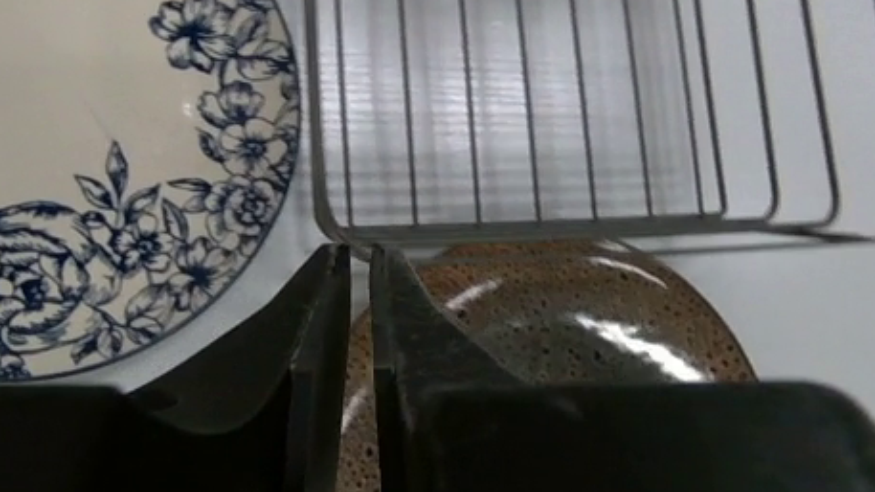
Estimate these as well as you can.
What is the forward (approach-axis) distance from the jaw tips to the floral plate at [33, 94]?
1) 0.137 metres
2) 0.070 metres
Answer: 1
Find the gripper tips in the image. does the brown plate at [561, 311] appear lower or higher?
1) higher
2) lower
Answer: 2
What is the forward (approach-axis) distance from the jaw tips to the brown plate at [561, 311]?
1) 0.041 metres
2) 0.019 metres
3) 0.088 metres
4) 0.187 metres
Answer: 3
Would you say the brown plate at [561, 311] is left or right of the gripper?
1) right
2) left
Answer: 1
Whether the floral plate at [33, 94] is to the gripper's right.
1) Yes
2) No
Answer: 2
